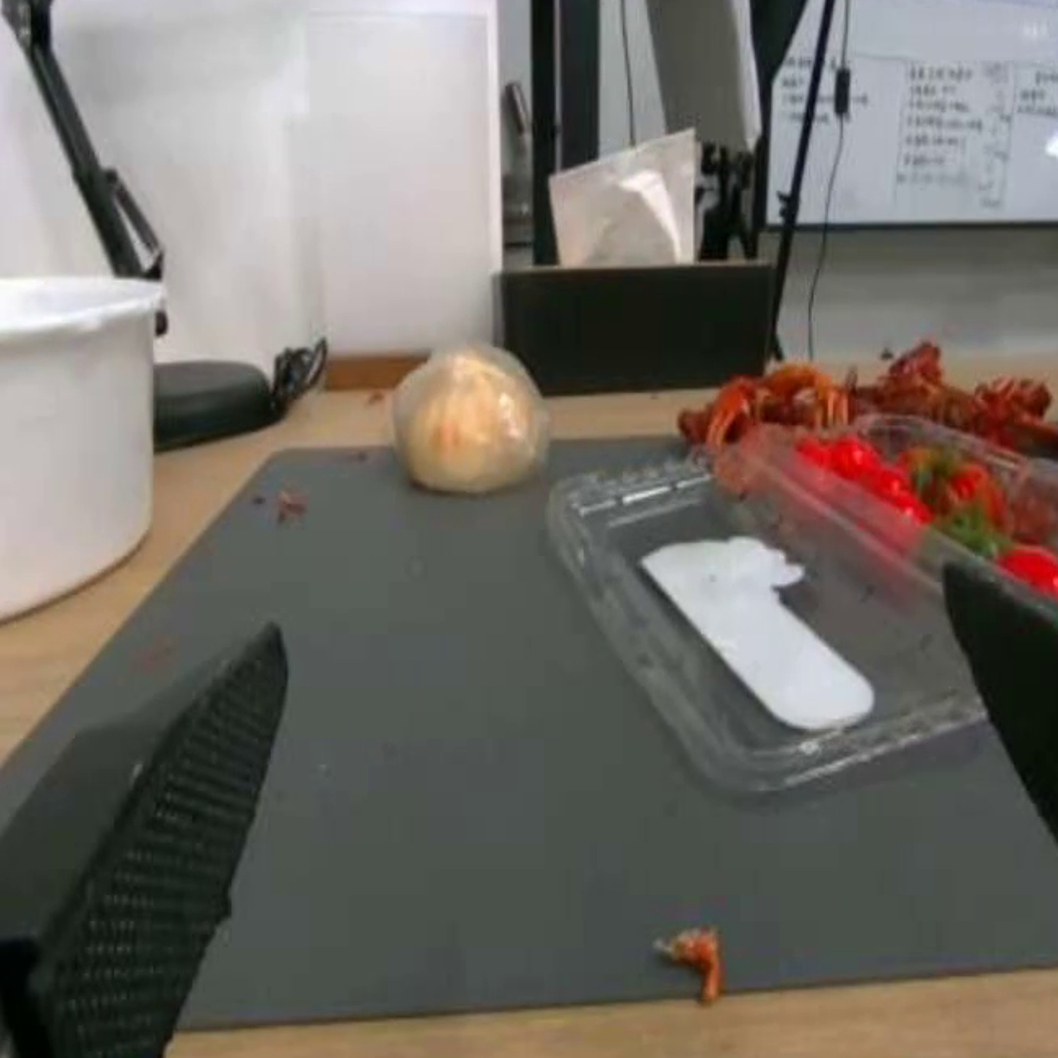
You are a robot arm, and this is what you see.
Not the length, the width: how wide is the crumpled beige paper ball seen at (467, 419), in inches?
3.5 in
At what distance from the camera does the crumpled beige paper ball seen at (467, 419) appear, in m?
0.431 m
